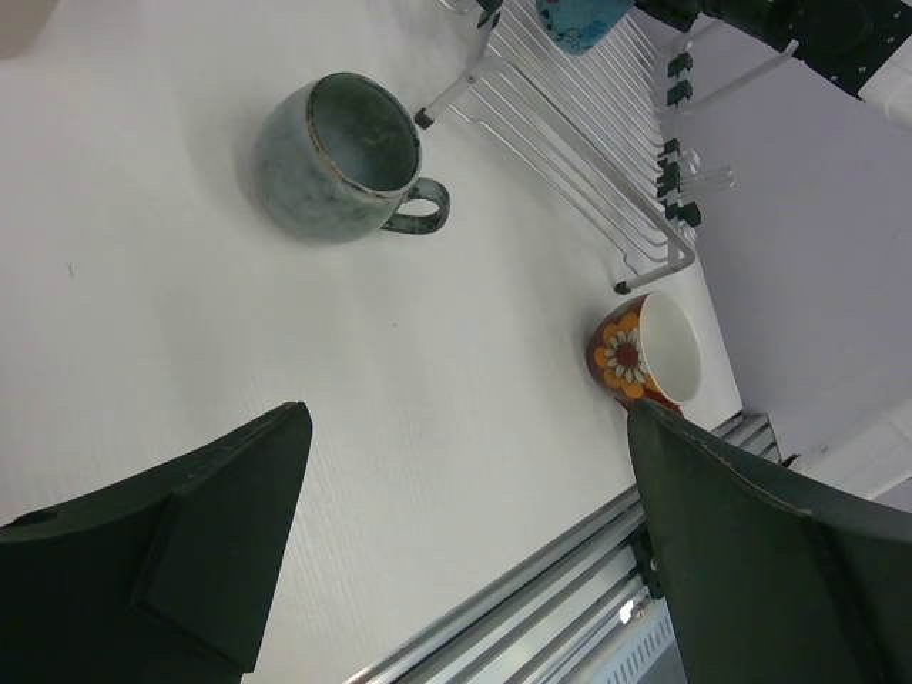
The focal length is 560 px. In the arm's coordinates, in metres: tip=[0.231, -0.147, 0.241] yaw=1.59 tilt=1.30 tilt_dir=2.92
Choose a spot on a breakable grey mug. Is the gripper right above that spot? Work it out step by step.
Breakable grey mug: at (349, 131)
Where the gripper would land: (213, 479)
Gap right in the picture ≈ 0.036 m
Gap up in the picture ≈ 0.221 m
Picture right, in the arm's axes = (cos(yaw), sin(yaw)) = (cos(1.59), sin(1.59)) = (-0.019, 1.000)
Picture up, in the arm's axes = (-sin(yaw), cos(yaw)) = (-1.000, -0.019)
Move = gap right * picture right + gap up * picture up = 0.036 * (-0.019, 1.000) + 0.221 * (-1.000, -0.019) = (-0.222, 0.032) m
Target = tip + move = (0.231, -0.147) + (-0.222, 0.032) = (0.009, -0.115) m
Distance to move = sqrt((-0.222)^2 + 0.032^2) = 0.224 m
Lined up (within 0.02 m)? 0.224 >= 0.02, so no
